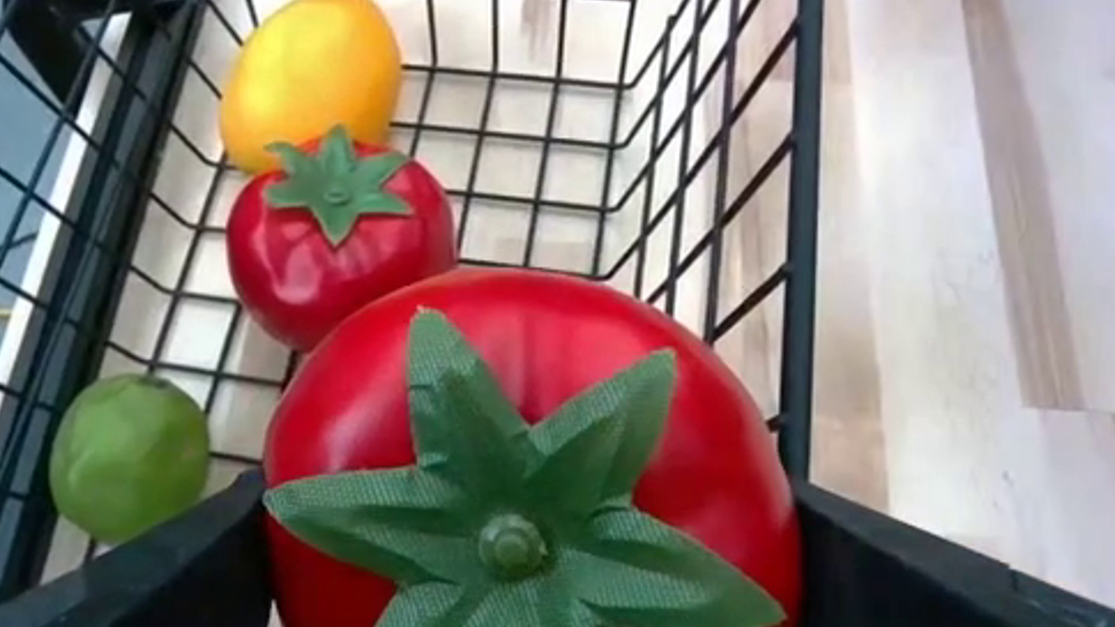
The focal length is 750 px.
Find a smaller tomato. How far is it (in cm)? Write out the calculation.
Location: (335, 231)
Edge pixels: (232, 280), (424, 170)
Apparent size = sqrt((424 - 232)^2 + (280 - 170)^2) = 221 px
Physical size: about 6.5 cm
Distance = focal length * physical size / apparent size = 750 * 6.5 / 221 = 22.1 cm
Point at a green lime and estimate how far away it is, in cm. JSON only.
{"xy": [130, 452], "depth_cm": 21.7}
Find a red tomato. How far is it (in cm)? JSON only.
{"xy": [528, 519], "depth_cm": 7.6}
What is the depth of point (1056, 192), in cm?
26.4
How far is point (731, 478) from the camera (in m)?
0.081
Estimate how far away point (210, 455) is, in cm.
25.4
